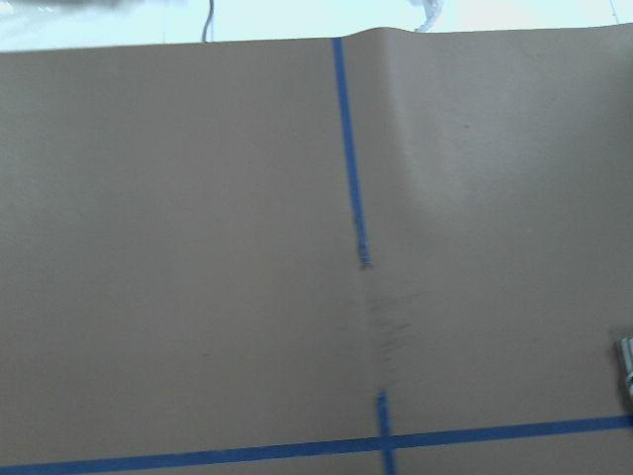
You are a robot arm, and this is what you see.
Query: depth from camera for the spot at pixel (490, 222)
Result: Approx. 43.3 cm
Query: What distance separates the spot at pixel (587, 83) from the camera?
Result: Approx. 48.1 cm
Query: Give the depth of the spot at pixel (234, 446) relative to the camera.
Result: Approx. 37.3 cm
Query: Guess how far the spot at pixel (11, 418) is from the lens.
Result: Approx. 37.7 cm
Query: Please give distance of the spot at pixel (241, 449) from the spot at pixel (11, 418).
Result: Approx. 19.3 cm
